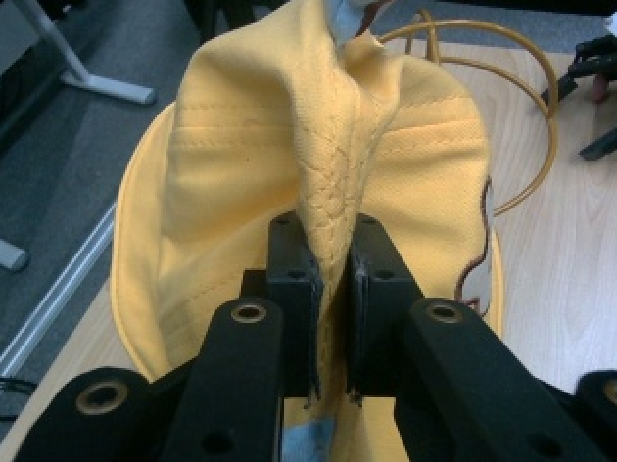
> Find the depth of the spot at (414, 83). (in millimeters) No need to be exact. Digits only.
129
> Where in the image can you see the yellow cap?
(328, 175)
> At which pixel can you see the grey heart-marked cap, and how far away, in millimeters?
Grey heart-marked cap not found.
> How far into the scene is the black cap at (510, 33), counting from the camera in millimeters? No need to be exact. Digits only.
Can't see any black cap.
